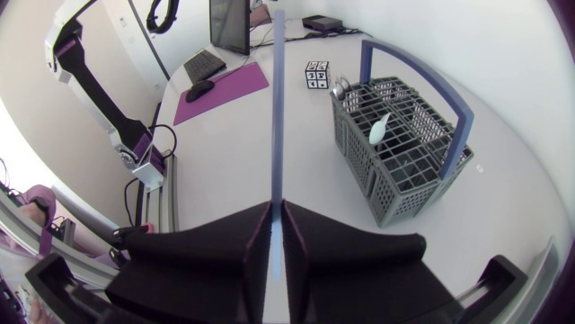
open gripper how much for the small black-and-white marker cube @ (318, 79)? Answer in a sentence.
A gripper closing on the small black-and-white marker cube @ (318, 79) needs an opening of about 65 millimeters.

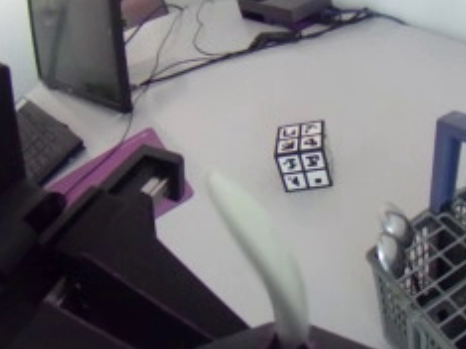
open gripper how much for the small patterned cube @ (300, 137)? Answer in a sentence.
A gripper closing on the small patterned cube @ (300, 137) needs an opening of about 59 millimeters.

